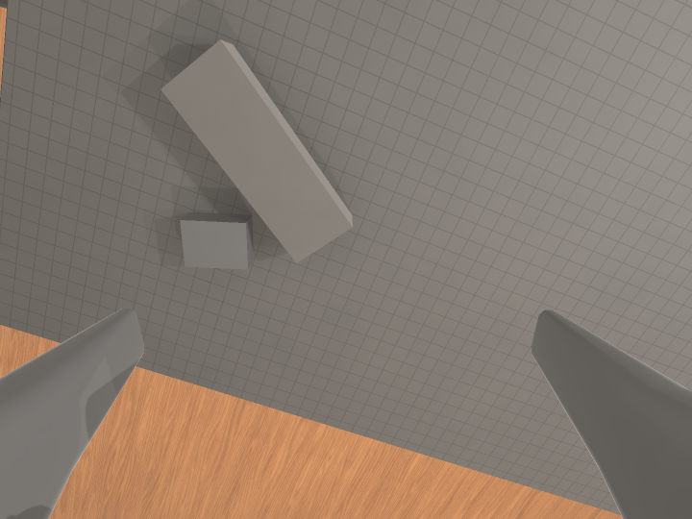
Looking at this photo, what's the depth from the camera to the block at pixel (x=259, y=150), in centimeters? 26 centimeters
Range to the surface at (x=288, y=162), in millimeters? 262 millimeters
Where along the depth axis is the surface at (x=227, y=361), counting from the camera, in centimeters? 35 centimeters
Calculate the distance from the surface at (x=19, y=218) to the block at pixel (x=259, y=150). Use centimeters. 19 centimeters
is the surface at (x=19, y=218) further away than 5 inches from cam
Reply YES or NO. YES
